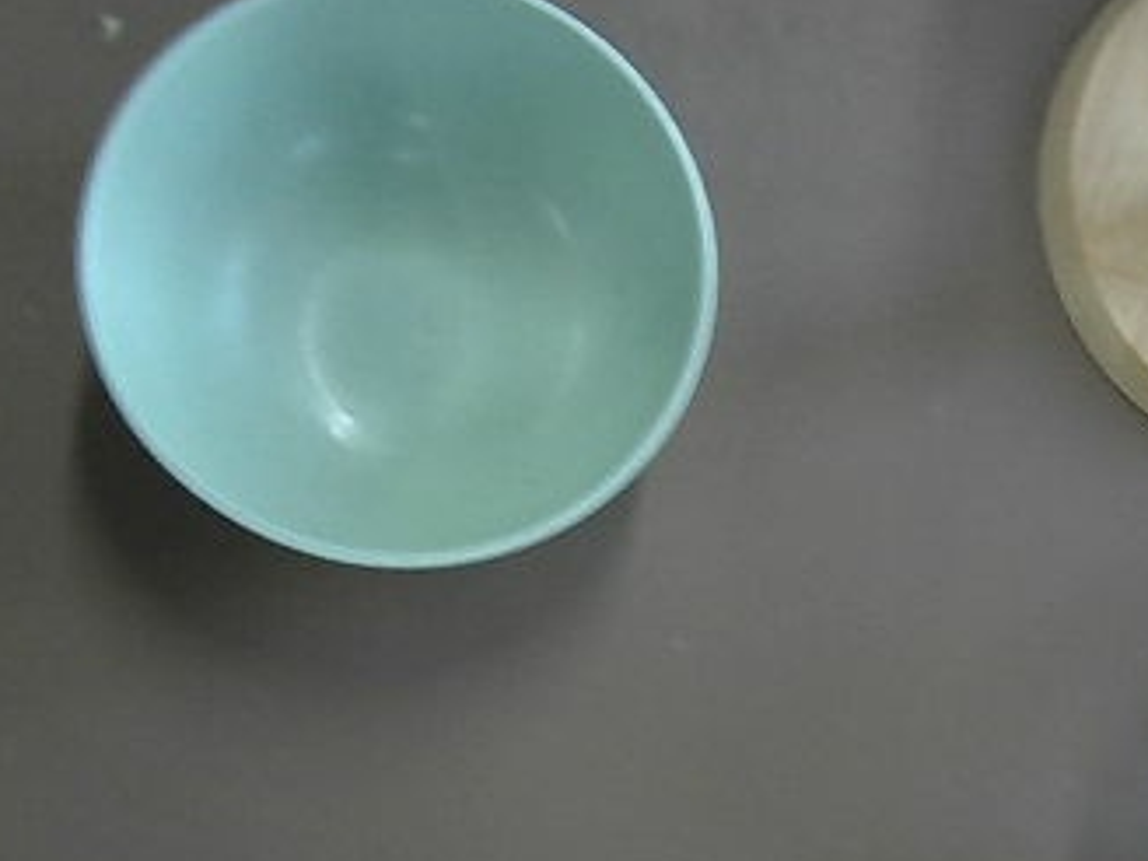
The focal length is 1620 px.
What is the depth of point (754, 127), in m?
0.421
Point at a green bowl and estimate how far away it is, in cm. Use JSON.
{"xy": [393, 257], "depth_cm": 39.2}
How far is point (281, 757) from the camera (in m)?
0.391
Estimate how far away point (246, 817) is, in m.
0.388
